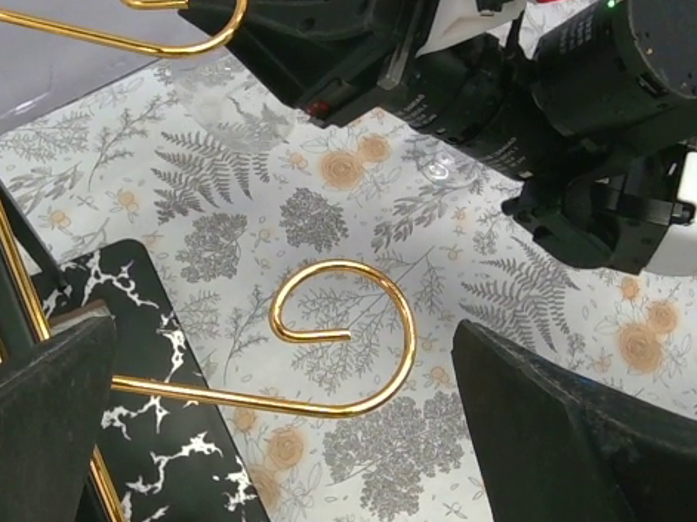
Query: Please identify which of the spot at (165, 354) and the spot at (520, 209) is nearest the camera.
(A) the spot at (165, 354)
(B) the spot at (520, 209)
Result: (B) the spot at (520, 209)
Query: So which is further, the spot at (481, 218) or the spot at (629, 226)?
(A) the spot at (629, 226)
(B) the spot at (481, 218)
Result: (B) the spot at (481, 218)
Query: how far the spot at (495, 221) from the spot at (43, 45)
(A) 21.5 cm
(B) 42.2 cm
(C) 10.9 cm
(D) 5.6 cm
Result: (B) 42.2 cm
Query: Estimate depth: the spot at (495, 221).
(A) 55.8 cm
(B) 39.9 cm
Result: (A) 55.8 cm
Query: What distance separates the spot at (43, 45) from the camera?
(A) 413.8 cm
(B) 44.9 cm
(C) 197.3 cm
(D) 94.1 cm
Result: (B) 44.9 cm
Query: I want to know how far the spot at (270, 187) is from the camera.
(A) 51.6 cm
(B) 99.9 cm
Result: (A) 51.6 cm
